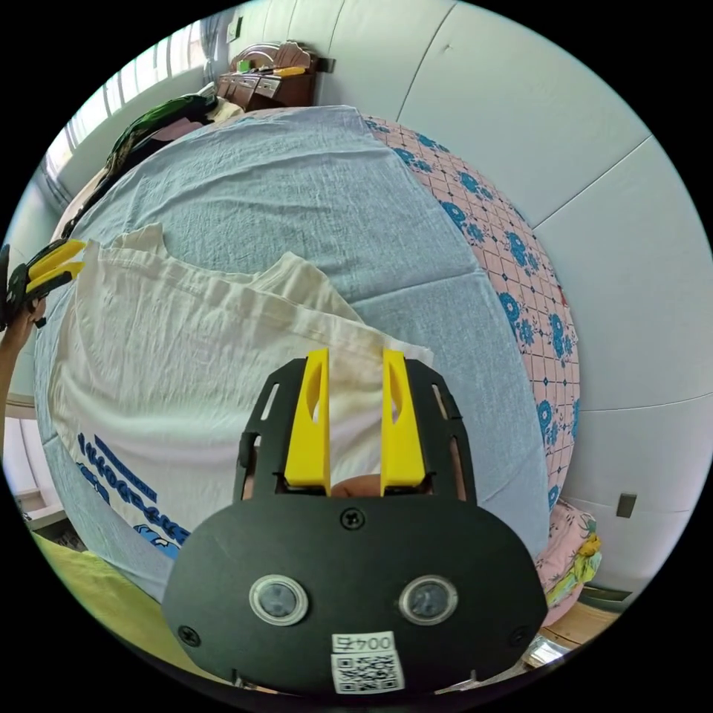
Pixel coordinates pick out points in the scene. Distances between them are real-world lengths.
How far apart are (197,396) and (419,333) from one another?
0.26 meters

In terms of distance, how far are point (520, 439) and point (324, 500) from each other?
1.130ft

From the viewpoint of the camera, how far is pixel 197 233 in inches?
8.20

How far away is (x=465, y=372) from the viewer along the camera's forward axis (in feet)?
0.82

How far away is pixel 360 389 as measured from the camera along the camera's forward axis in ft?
0.68

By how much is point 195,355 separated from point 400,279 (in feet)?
0.84

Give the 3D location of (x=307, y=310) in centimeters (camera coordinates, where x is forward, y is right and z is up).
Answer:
(21.1, -5.4, 5.5)

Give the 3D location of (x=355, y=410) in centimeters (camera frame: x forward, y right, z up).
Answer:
(20.3, -0.4, -4.7)

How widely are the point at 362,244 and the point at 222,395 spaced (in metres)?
0.24

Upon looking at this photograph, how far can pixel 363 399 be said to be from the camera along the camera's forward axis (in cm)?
20.7

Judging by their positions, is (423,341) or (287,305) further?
(423,341)

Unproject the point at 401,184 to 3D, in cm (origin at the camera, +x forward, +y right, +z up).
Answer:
(28.7, 7.6, 31.7)

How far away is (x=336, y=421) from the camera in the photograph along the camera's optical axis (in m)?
0.20

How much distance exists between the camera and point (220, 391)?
184mm

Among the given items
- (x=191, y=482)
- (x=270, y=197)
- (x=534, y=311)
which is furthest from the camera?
(x=534, y=311)

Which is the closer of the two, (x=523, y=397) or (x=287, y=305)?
(x=287, y=305)

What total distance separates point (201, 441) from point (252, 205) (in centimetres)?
31.7

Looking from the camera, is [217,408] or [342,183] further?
[342,183]

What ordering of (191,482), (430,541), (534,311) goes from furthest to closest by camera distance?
1. (534,311)
2. (191,482)
3. (430,541)

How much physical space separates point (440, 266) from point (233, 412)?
0.32 meters

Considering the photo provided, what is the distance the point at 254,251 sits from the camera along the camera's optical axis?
0.22m

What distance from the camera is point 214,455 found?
171 millimetres

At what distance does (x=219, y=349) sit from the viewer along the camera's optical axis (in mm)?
188
